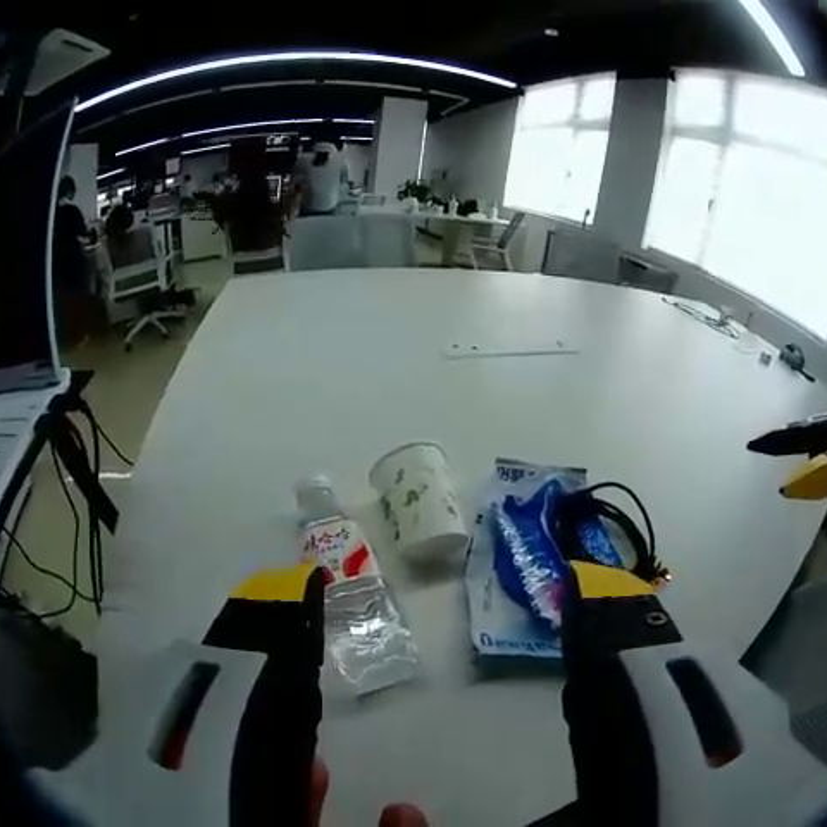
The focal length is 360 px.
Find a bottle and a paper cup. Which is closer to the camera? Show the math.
Bottle: pixel (369, 641), depth ≈ 20.9 cm
Paper cup: pixel (410, 481), depth ≈ 27.0 cm
Compare the depths: 20.9 < 27.0
Closer: bottle
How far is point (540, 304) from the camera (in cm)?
93.8
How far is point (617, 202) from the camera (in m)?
2.535
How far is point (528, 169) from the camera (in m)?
3.626
